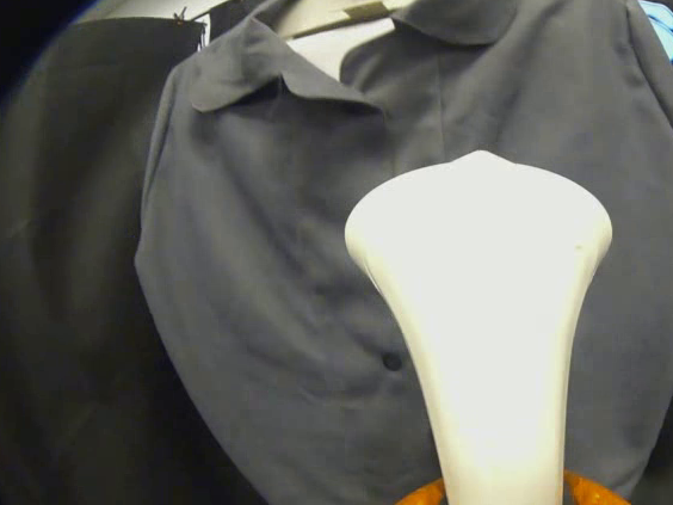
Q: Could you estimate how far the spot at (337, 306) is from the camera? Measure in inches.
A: 11
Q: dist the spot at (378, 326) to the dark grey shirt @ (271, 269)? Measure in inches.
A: 4
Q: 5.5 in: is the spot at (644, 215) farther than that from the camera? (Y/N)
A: Y.
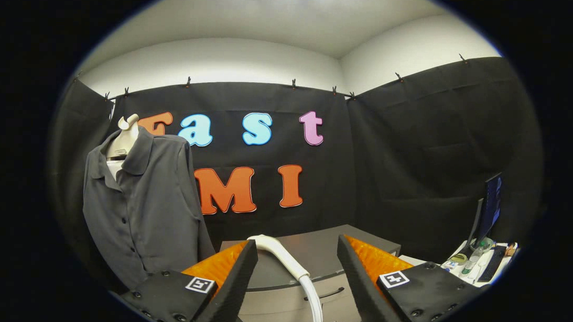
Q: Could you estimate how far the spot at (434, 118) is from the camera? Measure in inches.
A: 28
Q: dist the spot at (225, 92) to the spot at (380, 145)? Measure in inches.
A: 49
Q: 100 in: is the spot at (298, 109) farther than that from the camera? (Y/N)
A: N.
